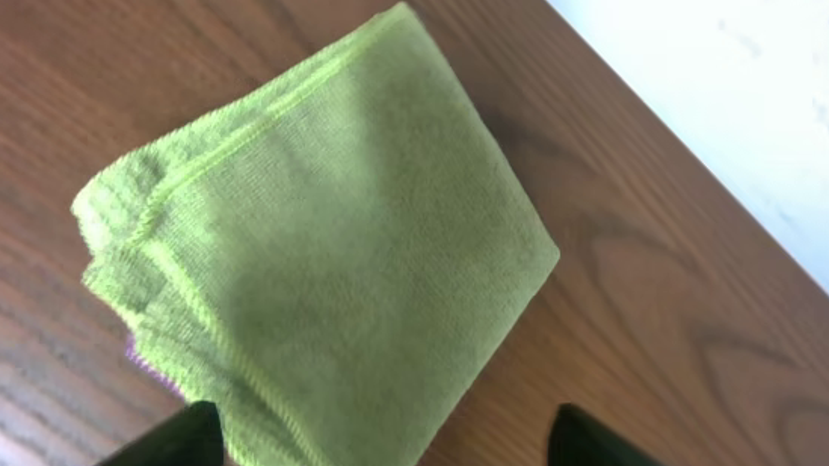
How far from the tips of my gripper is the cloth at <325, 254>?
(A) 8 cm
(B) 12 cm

(A) 8 cm

